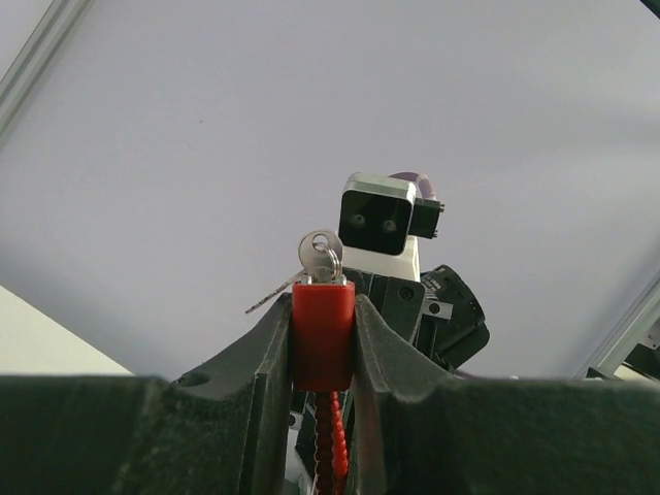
How far are point x=243, y=262 and point x=631, y=58 from each other, in centimetres? Round it. Just the number. 68
Answer this for the image: point x=215, y=258 closer to the camera than point x=633, y=458? Return a boolean. false
How far from the camera would you say point x=245, y=406 is, in centimetres? Round it. Just the number. 6
